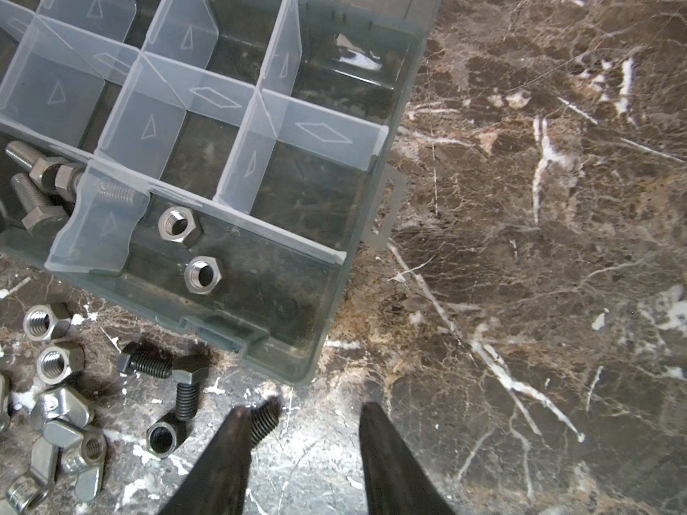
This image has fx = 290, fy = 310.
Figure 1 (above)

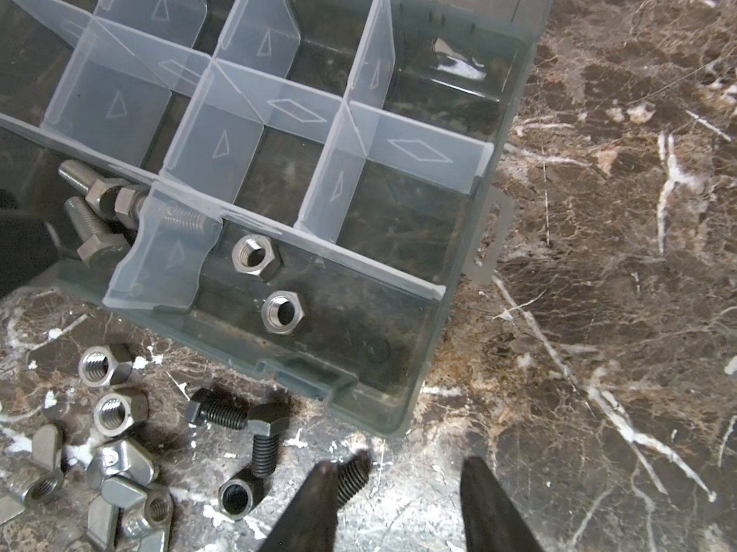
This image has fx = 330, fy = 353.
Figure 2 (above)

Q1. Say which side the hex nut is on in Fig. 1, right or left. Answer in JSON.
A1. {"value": "left"}

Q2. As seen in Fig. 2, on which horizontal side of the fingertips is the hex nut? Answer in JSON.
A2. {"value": "left"}

